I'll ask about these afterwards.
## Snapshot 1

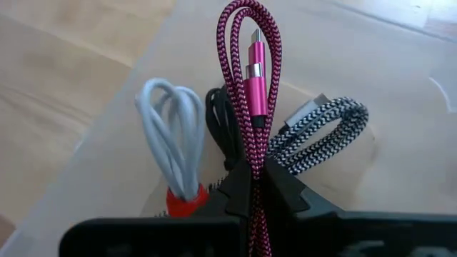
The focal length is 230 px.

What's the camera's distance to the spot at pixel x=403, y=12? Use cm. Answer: 15.9 centimetres
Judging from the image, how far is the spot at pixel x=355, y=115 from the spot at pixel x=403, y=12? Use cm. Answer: 11.1 centimetres
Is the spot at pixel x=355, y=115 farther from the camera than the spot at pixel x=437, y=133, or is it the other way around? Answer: The spot at pixel x=437, y=133
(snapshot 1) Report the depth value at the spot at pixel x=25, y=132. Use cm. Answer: 17.4 centimetres
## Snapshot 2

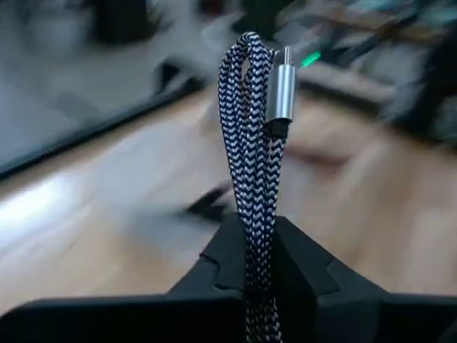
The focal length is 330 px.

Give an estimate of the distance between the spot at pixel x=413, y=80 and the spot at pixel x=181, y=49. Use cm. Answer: 312.0 centimetres
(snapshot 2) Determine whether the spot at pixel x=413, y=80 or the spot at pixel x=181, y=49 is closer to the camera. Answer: The spot at pixel x=413, y=80
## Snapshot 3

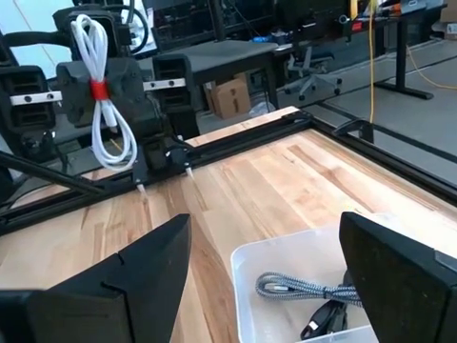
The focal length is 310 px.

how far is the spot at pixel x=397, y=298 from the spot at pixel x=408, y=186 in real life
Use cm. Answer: 46.6 centimetres
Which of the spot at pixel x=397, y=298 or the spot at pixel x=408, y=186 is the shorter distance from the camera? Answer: The spot at pixel x=397, y=298
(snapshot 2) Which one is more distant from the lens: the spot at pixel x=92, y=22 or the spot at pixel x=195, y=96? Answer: The spot at pixel x=92, y=22
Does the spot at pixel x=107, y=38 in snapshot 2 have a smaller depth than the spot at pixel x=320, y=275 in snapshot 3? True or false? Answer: False
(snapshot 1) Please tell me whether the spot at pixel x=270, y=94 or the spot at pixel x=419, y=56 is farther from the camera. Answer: The spot at pixel x=419, y=56
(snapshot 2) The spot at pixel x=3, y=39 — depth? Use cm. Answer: 325.3 centimetres
